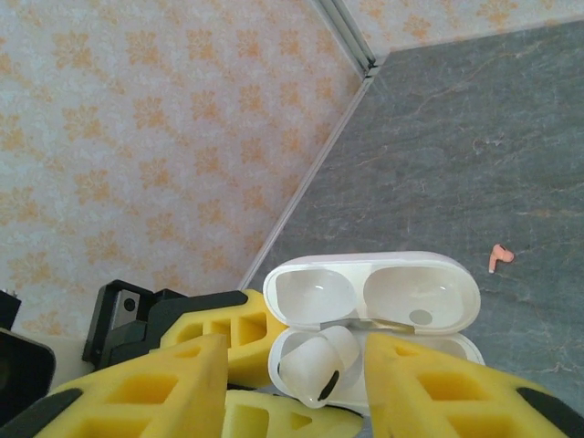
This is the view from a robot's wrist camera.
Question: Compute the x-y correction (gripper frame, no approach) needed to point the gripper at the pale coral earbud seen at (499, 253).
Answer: 22.4 centimeters right; 13.5 centimeters down

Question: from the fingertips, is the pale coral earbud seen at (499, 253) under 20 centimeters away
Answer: no

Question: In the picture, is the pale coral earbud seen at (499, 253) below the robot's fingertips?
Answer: no

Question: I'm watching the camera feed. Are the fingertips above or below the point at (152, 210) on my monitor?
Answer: below

